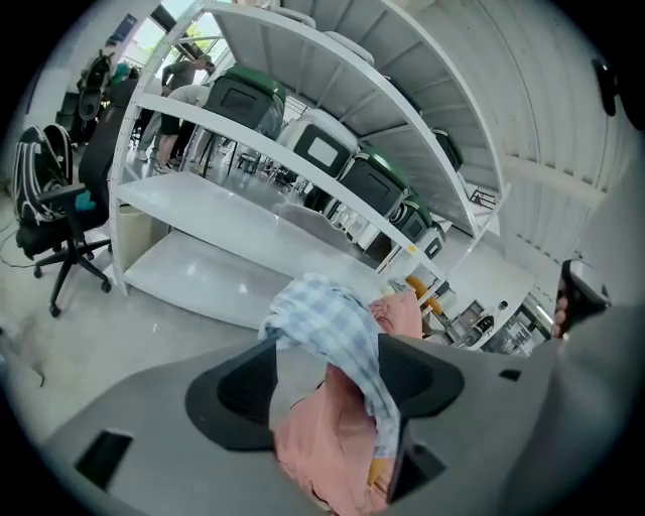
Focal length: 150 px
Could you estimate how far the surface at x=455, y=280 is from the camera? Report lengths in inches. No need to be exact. Depth: 141 inches.
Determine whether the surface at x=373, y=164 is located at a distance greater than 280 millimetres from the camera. Yes.
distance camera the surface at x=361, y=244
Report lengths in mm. 3823 millimetres from the camera.
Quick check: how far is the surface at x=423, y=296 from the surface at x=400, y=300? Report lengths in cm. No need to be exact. The distance is about 82 centimetres.
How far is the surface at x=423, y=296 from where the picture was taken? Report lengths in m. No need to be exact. Looks like 1.09 metres.
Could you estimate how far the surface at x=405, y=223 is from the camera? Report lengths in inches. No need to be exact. I'd say 30 inches.
